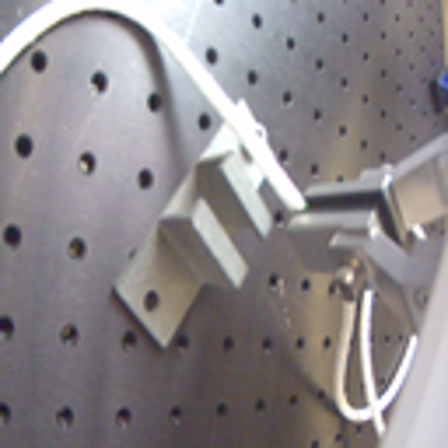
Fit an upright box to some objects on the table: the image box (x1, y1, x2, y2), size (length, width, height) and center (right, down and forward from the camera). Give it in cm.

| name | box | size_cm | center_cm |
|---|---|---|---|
| gray metal bracket | [116, 126, 273, 346] | [7.4, 3.1, 2.9] | [-0.6, 0.2, 14.6] |

